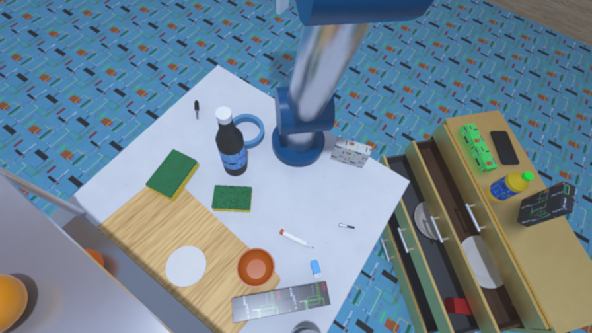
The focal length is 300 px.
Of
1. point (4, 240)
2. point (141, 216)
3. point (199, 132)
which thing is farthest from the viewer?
point (199, 132)

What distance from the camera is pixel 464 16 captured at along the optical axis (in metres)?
2.374

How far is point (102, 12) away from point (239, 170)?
6.922 feet

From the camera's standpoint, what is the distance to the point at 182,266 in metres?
0.661

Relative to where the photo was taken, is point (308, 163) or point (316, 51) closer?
point (316, 51)

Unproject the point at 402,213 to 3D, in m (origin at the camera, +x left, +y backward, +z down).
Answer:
(-0.463, -1.308, 0.205)

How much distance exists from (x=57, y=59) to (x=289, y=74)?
145.2cm

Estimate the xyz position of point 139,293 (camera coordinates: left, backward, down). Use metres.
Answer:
(0.323, -0.624, 0.262)

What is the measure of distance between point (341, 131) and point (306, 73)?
4.587 ft

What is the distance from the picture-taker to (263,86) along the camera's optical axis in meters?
1.923

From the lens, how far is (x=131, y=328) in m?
0.394

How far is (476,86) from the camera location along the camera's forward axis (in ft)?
6.770

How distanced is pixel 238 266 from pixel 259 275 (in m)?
0.053

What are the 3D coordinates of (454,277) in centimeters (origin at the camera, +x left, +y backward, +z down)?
(-66.8, -127.3, 47.0)

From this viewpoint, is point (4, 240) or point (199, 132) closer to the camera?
point (4, 240)

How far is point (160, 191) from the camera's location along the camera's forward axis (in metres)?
0.702

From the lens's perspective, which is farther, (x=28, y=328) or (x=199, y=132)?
(x=199, y=132)

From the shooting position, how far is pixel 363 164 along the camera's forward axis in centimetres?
78.1

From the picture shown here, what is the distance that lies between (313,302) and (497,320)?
91.6 cm

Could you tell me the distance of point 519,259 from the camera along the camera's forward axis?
1.006m

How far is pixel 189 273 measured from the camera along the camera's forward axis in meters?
0.656

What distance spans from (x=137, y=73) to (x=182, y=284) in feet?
5.513

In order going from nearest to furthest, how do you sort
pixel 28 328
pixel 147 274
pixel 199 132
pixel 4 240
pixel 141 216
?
1. pixel 28 328
2. pixel 4 240
3. pixel 147 274
4. pixel 141 216
5. pixel 199 132
